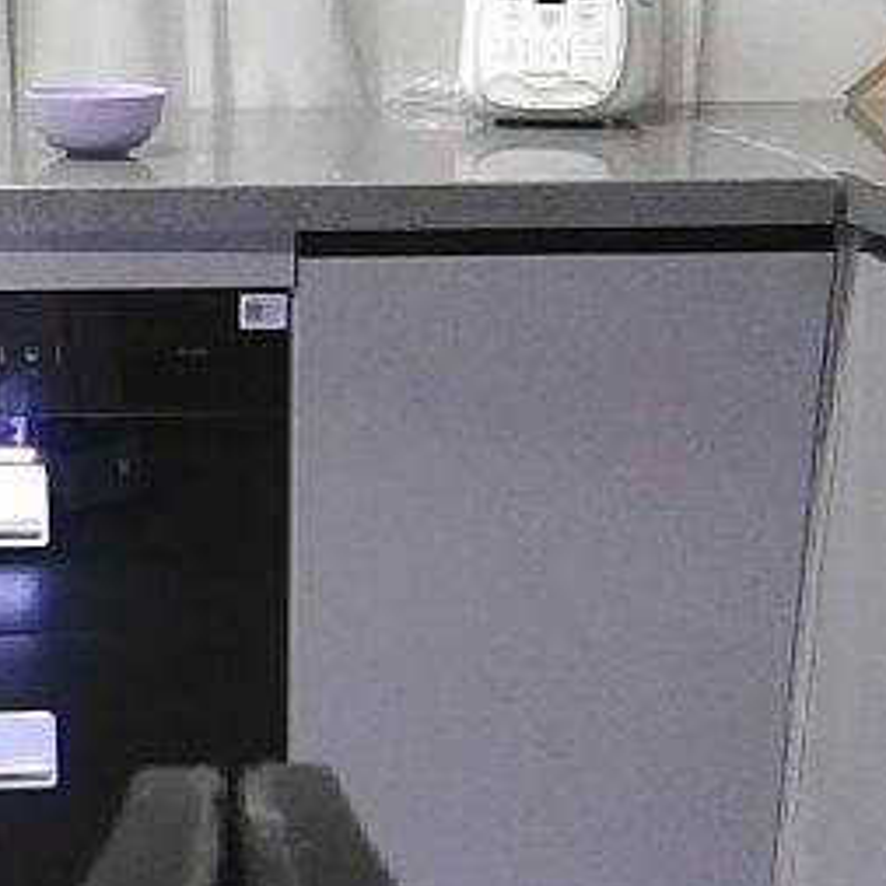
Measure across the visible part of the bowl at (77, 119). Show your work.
Physical span ≈ 11.3 cm
Edge pixels: (33, 119), (159, 119)
Span in pixels = 159 - 33 = 126 px
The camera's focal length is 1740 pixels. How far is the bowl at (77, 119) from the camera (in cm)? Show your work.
Distance = focal length × physical span / span in pixels = 1740 × 11.3 / 126 = 156.0 cm
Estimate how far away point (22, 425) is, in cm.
150.1
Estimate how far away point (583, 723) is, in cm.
161.3
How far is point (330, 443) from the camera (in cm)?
151.6
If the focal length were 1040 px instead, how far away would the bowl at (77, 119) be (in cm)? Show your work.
Distance = focal length × physical span / span in pixels = 1040 × 11.3 / 126 = 93.3 cm
